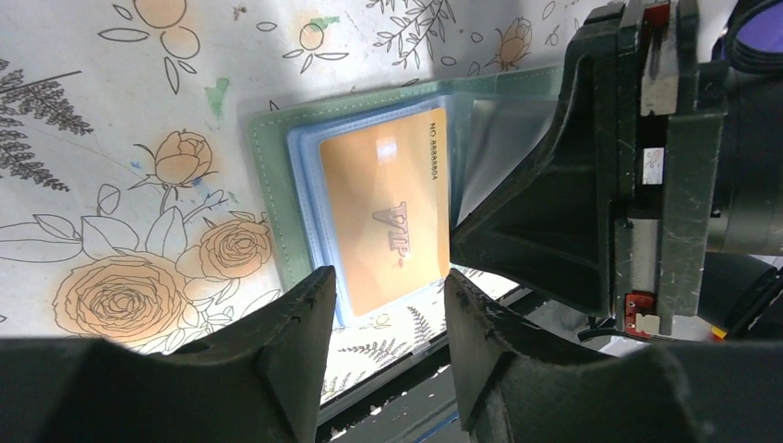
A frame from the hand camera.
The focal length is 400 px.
**How far is the fingertip position from the card holder seen at <471, 99>? Answer in centimetres.**
8.5cm

**Give me the fingertip distance to the orange-yellow rectangular card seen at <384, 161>. Answer in centimetres.**
4.4cm

